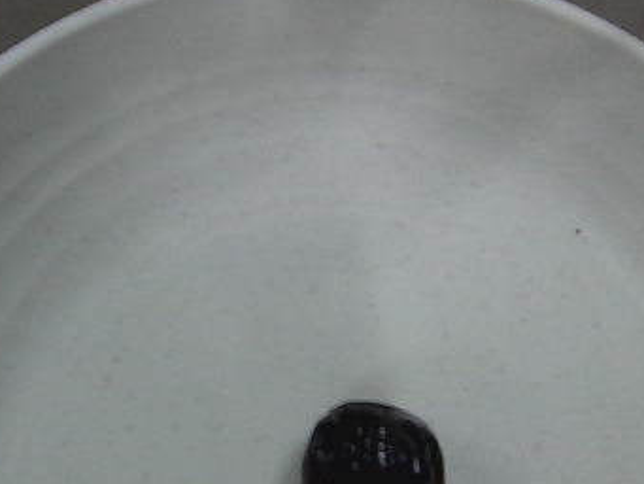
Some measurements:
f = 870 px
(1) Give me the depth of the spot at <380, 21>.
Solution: Roughly 15.9 cm.
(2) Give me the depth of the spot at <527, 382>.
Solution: Roughly 17.3 cm.
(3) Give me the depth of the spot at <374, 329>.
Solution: Roughly 17.0 cm.
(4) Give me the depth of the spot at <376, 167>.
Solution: Roughly 17.2 cm.
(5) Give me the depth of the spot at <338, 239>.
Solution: Roughly 17.1 cm.
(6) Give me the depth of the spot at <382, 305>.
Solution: Roughly 17.1 cm.
